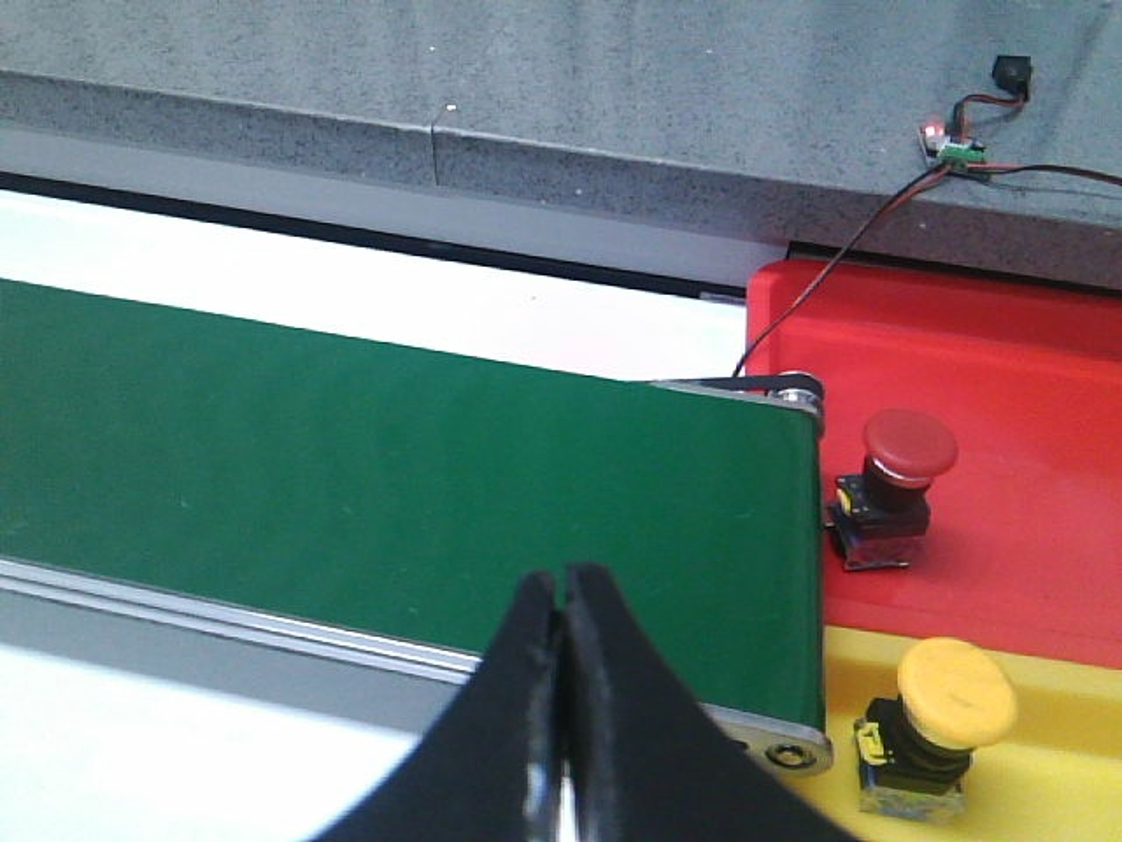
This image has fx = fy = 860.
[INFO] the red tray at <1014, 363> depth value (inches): 21
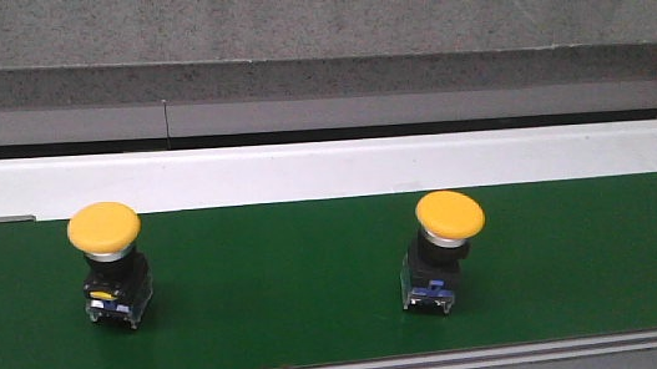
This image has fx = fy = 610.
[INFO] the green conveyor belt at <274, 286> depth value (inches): 16
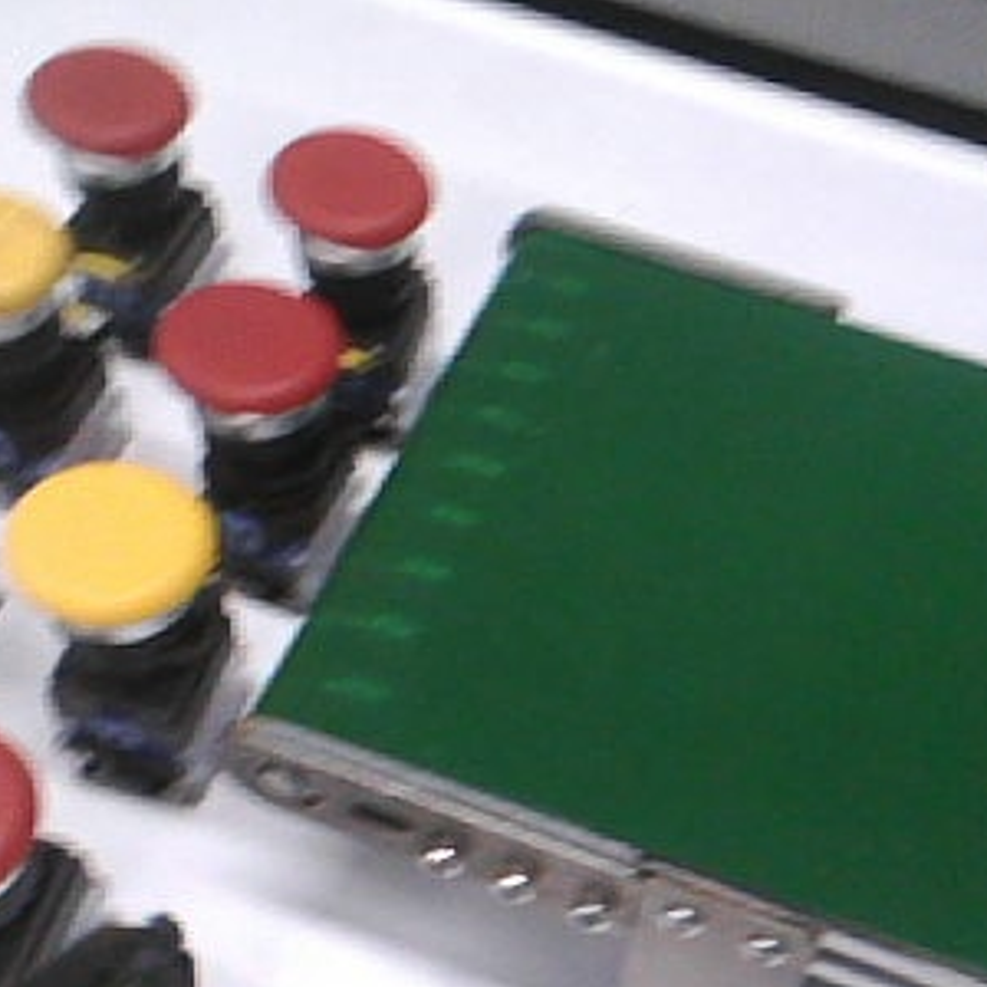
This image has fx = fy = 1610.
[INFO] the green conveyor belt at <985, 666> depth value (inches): 12
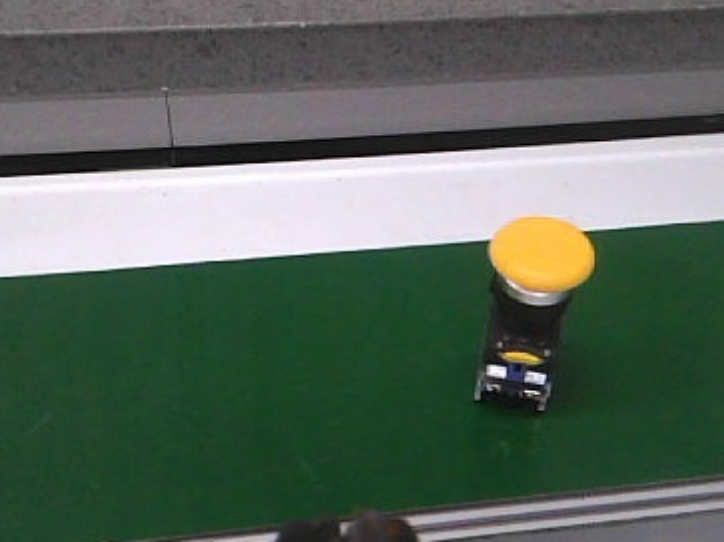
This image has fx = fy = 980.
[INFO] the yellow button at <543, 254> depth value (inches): 14
